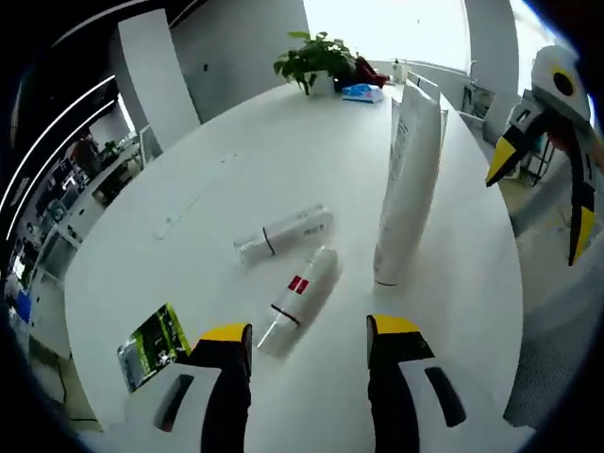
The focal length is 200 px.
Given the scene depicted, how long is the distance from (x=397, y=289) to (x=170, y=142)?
282.8cm

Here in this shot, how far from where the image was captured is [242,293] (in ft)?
0.700

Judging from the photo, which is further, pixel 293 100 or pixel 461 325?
pixel 293 100

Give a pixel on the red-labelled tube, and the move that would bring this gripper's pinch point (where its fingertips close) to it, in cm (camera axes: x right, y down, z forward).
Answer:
[300, 299], offset (-0.3, 1.5, 4.8)

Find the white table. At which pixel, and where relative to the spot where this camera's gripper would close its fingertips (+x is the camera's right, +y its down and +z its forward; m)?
(453,283), offset (0.165, 0.012, 0.048)

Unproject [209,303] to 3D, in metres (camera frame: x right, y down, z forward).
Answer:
(-0.118, 0.092, 0.210)

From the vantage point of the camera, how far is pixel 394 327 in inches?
3.28

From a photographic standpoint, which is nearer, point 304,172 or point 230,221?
point 230,221

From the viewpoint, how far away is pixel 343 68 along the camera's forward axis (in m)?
0.631

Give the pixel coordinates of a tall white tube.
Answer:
[408, 189]

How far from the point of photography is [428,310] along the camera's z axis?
0.531 ft

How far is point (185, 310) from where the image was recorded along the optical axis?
0.675 ft

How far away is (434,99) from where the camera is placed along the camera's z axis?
0.226ft

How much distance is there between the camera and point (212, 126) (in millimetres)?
751

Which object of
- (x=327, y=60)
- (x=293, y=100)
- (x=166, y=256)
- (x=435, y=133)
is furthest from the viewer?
(x=293, y=100)

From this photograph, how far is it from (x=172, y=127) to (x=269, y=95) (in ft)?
6.103

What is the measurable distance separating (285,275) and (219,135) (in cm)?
62.9

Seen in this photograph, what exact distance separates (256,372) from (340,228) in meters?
0.194

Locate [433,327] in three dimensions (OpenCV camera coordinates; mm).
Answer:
(124, 98, 149)

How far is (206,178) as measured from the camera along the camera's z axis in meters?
0.413
